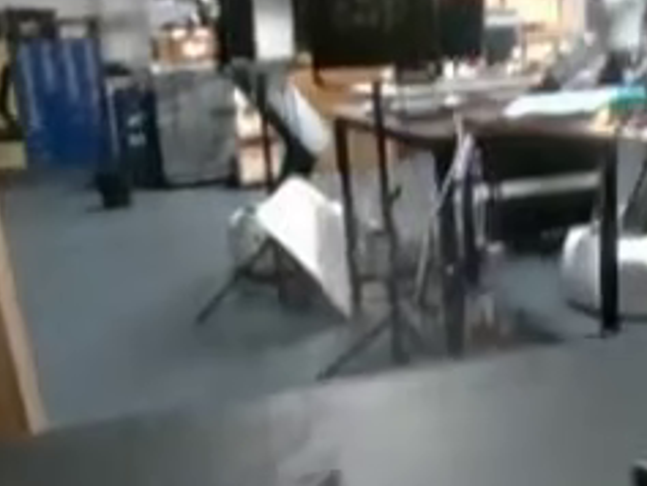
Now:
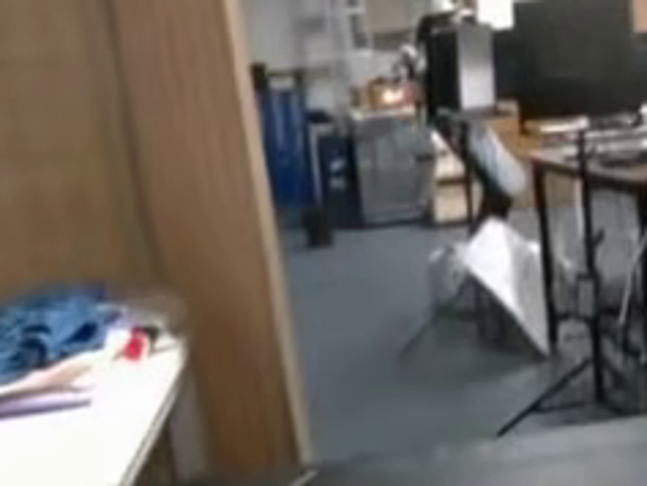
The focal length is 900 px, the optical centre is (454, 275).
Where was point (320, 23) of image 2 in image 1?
out of view
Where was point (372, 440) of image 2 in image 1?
[159, 412]
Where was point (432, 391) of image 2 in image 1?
[227, 358]
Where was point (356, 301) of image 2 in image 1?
[150, 265]
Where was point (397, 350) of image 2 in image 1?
[192, 316]
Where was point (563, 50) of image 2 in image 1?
out of view
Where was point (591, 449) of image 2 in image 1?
[320, 410]
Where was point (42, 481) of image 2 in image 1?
out of view
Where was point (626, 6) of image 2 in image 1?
out of view
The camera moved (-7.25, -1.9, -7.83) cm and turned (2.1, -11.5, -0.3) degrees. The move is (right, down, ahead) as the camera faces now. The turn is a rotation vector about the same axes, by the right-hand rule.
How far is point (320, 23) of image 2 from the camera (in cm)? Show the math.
Same point in image 1: out of view, so can't triangulate
Depth by eye ≈ 698.3 cm
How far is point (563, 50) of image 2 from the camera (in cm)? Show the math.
Same point in image 1: out of view, so can't triangulate
Depth by eye ≈ 230.4 cm
